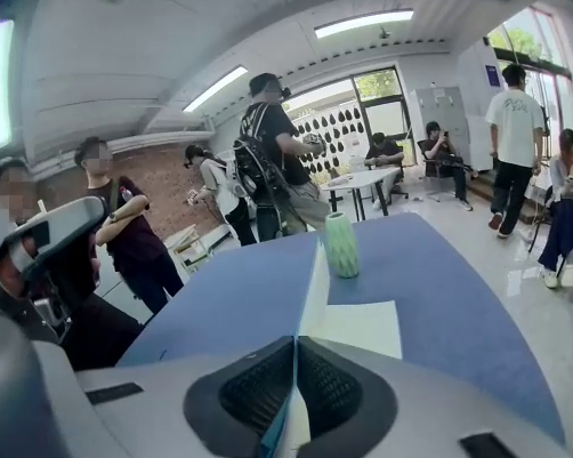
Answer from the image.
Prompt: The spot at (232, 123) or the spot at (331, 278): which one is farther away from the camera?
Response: spot at (232, 123)

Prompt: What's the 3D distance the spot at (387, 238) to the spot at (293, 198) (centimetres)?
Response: 79.2

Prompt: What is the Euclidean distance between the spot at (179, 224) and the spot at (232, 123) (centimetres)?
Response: 283.9

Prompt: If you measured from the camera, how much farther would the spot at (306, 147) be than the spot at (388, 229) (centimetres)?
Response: 63.0

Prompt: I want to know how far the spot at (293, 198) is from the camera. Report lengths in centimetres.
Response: 113.3

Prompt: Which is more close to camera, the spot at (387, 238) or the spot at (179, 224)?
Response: spot at (387, 238)

